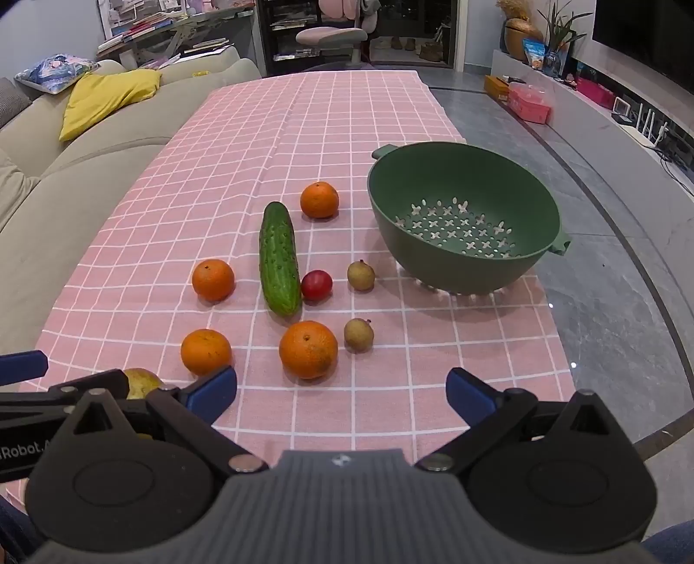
The side of the image the small brown round fruit seen at 358,329 must move toward to reach the green colander is the right.
The cucumber seen at 280,280 is offset from the green colander seen at 466,220, in the camera's directions, by 21.1 centimetres left, 8.0 centimetres down and 9.1 centimetres back.
The way the large orange seen at 307,345 must go, vertically in the frame, to land at the green colander is up.
Moving the green colander over to the large orange seen at 307,345 requires a horizontal shift in the frame to the left.
the green colander is the destination; in depth from the camera, the large orange seen at 307,345 goes farther
In this photo, the way the green colander must go, left or right, to reach the small red tomato seen at 316,284 is left.
Vertical direction of the small brown round fruit seen at 358,329 from the green colander in the frame: down
